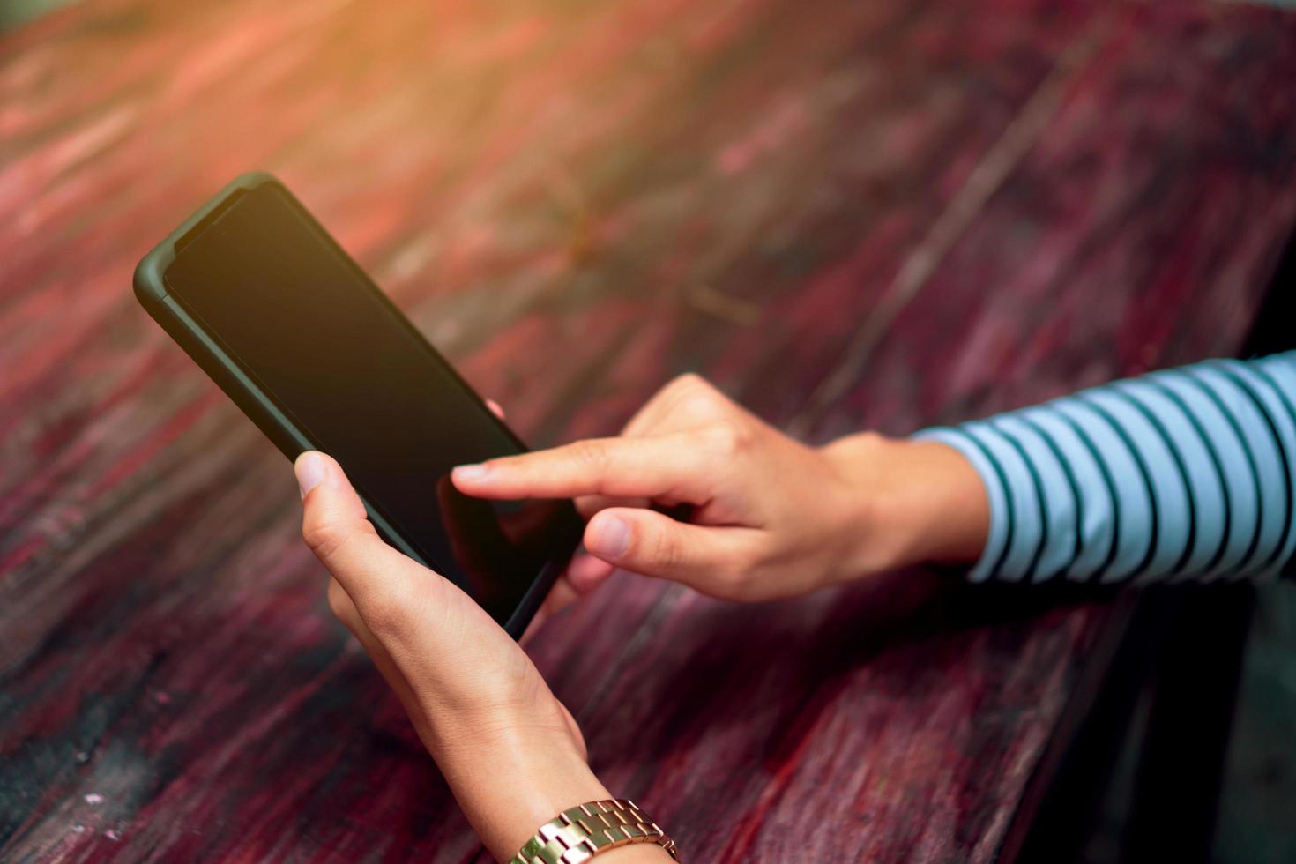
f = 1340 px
how long the dark phone case at column 256, row 392 in real life
In m, please. Reply in plain English.

0.138 m, roughly.

What is the Euclidean distance between the smartphone at column 353, row 388 and the dark phone case at column 256, row 392 in m? Reply in plain English.

My estimate is 0.038 m.

How long would the smartphone at column 353, row 388 be if I held it up to a ruler in m? Reply in plain English.

I'd guess 0.149 m.

